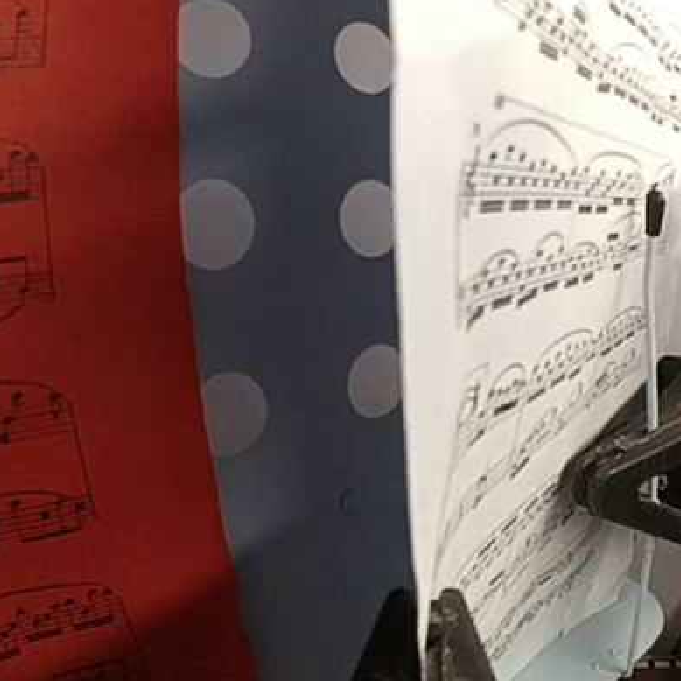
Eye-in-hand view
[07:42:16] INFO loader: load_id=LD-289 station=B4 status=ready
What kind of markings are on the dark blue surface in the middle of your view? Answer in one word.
Dots
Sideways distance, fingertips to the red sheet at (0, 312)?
The off-center distance of the red sheet at (0, 312) from the gripper centerline is 8.0 cm left.
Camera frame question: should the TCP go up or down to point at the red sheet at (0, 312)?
Going by the hand-eye camera, the hand must shift toward the red sheet at (0, 312) up.
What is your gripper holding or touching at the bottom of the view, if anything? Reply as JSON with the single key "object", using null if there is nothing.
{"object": "white sheet of paper"}
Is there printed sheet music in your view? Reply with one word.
Yes
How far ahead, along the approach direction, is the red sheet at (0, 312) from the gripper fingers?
The axial distance from the jaws to the red sheet at (0, 312) is 2.0 cm.
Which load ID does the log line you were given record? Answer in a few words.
Load ID LD-289
